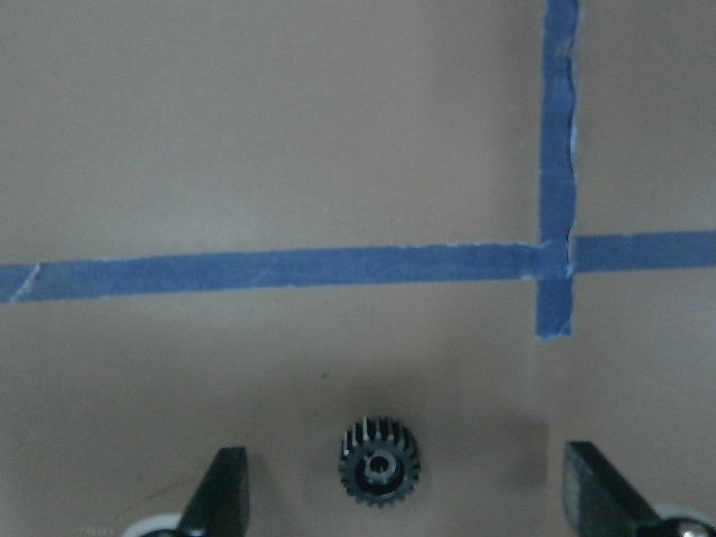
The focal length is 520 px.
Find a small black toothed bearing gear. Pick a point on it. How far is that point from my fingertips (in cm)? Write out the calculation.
Where the fingertips would meet: at (401, 456), depth ~ 16.0 cm
Small black toothed bearing gear: at (378, 464), depth ~ 14.0 cm
Forward = object depth - fingertip depth = 14.0 - 16.0 = -2.0 cm
Right of the fingertips ~ -0.8 cm
Down from the fingertips ~ -0.5 cm
Total distance = sqrt(forward**2 + right**2 + down**2) = sqrt((-2.0)**2 + (-0.8)**2 + (-0.5)**2) = 2.2 cm
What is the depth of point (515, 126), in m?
0.132
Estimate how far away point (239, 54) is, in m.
0.127
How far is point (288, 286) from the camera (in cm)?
13.7
